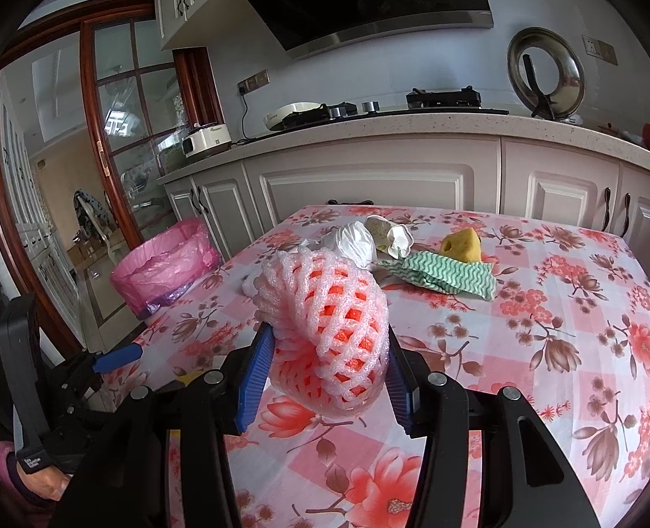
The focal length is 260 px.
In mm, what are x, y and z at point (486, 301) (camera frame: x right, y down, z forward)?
(189, 43, 257)

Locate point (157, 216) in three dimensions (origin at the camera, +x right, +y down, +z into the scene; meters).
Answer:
(-1.043, -0.295, 1.348)

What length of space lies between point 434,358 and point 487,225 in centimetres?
31.1

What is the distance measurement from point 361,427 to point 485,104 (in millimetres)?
1077

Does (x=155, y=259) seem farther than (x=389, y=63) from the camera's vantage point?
No

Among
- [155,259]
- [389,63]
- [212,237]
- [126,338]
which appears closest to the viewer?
[155,259]

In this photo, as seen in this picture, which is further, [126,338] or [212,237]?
[126,338]

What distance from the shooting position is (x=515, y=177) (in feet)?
1.271

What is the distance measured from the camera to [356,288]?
9.8 centimetres

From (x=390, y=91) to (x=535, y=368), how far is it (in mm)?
1096

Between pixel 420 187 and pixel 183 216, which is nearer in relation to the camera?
pixel 420 187

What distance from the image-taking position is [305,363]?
0.332ft

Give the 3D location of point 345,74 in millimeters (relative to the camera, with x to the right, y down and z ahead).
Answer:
(90, -850, 933)

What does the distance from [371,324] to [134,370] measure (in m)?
0.369

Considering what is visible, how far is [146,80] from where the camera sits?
1.014 meters

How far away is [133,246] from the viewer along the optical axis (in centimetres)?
119.4

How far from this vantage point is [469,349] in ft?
0.701

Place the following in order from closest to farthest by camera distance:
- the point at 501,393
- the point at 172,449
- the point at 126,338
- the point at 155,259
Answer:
the point at 501,393 < the point at 172,449 < the point at 155,259 < the point at 126,338

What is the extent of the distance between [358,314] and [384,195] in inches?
21.28

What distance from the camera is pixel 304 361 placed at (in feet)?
0.334

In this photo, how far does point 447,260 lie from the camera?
0.909ft

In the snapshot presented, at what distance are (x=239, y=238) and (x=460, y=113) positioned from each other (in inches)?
35.74

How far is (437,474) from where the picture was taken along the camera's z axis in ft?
0.125
